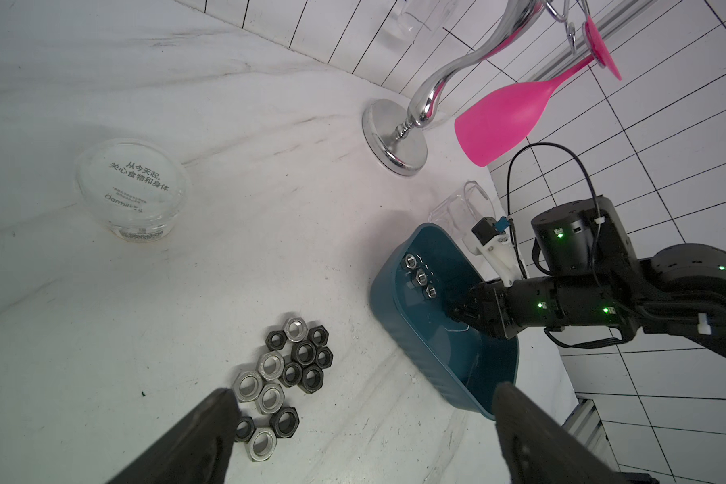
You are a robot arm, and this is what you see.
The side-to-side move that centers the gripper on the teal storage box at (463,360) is 16.5 cm right.
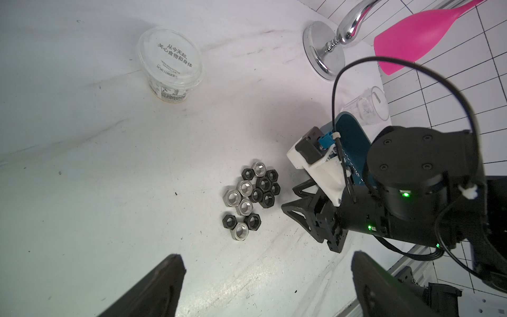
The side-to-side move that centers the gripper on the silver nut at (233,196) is 4.4 cm left.
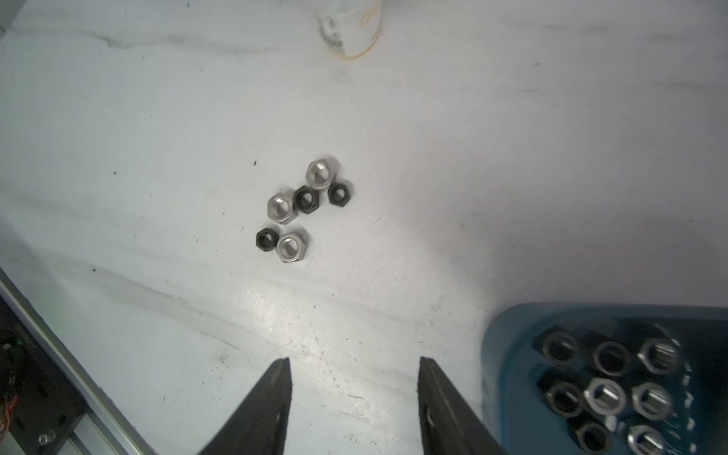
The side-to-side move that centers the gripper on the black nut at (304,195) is 5.0 cm left.
